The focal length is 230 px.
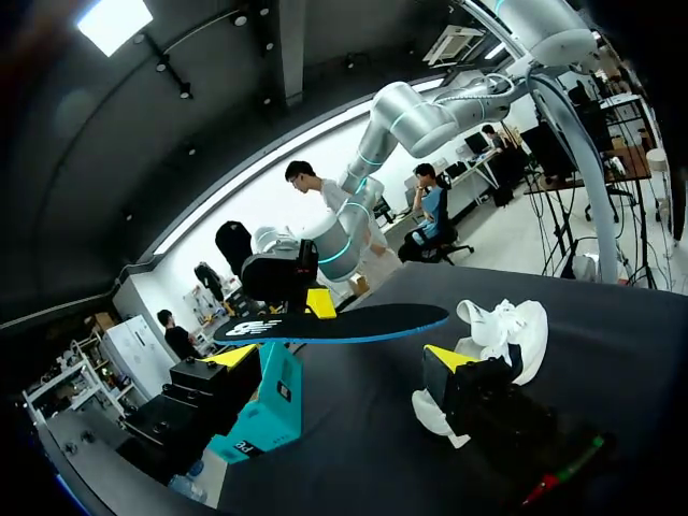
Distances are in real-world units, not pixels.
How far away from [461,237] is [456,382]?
3.502m

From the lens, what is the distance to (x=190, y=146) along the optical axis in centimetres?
235.4

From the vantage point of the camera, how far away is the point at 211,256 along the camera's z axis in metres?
3.137

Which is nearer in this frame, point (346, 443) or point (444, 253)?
point (346, 443)

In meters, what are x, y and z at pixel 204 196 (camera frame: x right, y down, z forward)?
(-1.933, -0.950, 2.681)

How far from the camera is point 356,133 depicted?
10.802 feet

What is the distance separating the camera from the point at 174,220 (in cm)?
262.4

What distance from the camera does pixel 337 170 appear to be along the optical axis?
3297 millimetres

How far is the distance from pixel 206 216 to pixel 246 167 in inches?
41.79

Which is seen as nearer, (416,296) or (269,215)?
(416,296)

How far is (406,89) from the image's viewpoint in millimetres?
378

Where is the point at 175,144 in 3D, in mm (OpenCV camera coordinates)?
(-2228, -1596, 2119)

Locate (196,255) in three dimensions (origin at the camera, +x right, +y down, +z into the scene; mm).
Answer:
(-2336, -133, 3103)

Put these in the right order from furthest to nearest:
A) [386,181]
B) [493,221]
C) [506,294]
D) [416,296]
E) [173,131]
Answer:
[386,181] > [493,221] > [173,131] > [416,296] > [506,294]

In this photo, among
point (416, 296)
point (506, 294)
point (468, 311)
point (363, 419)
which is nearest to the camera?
point (468, 311)

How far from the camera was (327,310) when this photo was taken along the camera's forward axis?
24.9 centimetres

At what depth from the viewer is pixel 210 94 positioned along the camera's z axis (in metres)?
1.787

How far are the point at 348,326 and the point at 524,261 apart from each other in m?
2.156

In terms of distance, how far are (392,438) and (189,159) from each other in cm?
375.1

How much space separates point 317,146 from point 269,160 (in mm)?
818

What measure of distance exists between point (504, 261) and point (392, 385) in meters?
2.051

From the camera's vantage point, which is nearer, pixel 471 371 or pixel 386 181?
pixel 471 371

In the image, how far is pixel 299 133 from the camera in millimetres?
2808
